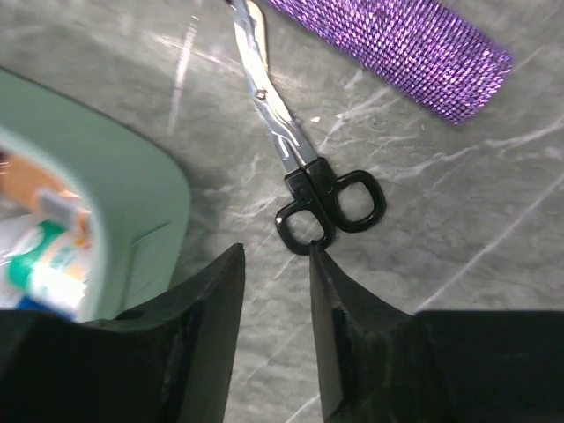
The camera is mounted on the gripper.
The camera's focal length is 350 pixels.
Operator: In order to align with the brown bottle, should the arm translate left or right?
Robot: Left.
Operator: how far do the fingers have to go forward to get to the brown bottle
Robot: Something like 0.031 meters.
